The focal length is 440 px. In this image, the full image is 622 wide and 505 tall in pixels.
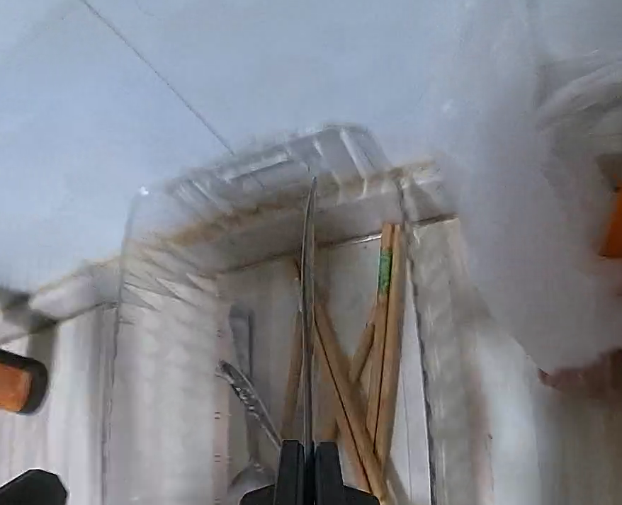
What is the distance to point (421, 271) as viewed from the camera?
0.274 metres

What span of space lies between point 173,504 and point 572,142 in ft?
1.069

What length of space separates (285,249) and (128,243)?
118 millimetres

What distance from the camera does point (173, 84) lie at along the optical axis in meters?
0.191

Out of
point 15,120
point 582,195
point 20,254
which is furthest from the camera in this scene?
point 20,254

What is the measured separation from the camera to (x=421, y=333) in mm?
256

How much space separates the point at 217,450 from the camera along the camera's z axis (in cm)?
27.1

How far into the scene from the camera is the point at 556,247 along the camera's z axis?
0.472 feet

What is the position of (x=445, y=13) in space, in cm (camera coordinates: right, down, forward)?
(5.5, -10.5, 16.1)

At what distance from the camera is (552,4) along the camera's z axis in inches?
5.71

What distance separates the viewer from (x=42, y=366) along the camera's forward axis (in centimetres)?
38.6

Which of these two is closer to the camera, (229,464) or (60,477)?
(229,464)

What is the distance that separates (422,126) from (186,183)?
0.140 metres

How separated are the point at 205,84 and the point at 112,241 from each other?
16.0 cm

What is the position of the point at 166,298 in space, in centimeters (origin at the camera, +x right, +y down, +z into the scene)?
(-12.1, 3.6, 35.2)

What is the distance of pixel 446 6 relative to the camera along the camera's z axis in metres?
0.158

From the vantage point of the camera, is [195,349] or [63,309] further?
[63,309]

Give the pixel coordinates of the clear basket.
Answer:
(347, 138)
